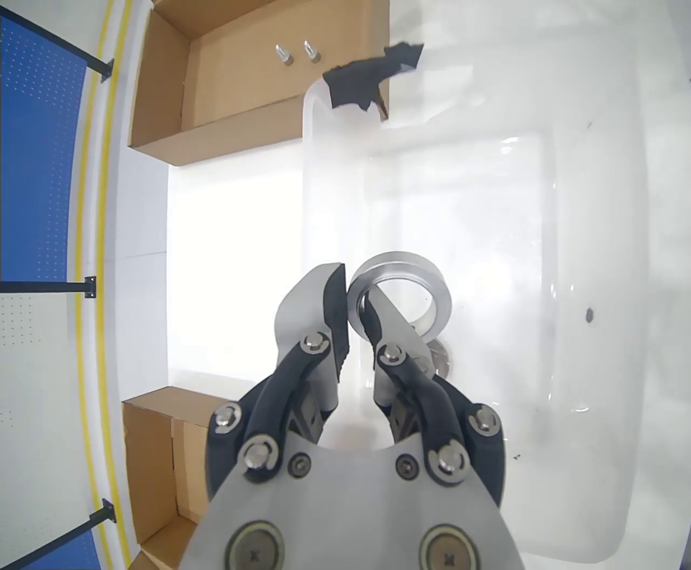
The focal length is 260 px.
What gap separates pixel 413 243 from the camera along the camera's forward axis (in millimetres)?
246

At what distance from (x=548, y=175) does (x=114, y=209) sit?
6.098 ft

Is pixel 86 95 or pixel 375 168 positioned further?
pixel 86 95

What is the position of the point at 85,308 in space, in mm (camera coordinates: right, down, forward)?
(-1512, 132, 1436)

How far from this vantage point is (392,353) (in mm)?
91

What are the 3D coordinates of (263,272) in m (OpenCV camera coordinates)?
(-0.095, -0.017, 0.312)

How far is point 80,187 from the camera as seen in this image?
1.451 m

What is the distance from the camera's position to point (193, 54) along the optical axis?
1.178 ft

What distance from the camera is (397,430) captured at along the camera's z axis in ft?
0.288

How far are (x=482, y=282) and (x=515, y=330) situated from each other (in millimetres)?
48

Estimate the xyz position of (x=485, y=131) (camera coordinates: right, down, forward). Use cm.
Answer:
(12.6, -13.7, 22.2)

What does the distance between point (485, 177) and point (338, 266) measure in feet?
0.602

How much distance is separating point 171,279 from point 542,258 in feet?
1.451

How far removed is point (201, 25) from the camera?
1.127 feet

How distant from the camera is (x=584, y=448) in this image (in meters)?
0.196

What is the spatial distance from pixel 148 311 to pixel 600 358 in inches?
62.08

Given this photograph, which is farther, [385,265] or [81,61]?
[81,61]

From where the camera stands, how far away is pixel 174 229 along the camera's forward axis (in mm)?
364

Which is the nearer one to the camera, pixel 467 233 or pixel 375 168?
pixel 467 233

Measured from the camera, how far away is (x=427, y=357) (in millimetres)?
93

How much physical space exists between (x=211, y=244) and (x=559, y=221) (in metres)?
0.378

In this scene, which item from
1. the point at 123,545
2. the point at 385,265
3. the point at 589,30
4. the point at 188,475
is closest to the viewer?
the point at 385,265

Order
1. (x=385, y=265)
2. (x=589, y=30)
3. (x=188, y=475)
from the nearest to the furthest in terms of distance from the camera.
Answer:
(x=385, y=265) < (x=589, y=30) < (x=188, y=475)
